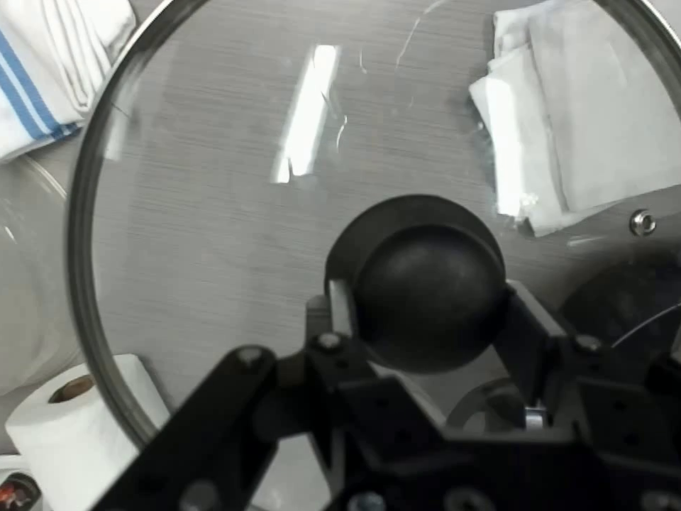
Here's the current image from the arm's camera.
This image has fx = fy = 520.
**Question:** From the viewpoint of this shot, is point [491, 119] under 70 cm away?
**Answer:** Yes.

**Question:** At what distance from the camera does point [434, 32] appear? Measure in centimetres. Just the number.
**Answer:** 37.2

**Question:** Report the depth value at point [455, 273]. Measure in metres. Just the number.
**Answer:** 0.149

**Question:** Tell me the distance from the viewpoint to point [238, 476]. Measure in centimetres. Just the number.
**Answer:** 10.1

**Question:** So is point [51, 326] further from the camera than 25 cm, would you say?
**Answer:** Yes.

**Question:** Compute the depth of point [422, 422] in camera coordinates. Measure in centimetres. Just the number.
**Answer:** 9.1

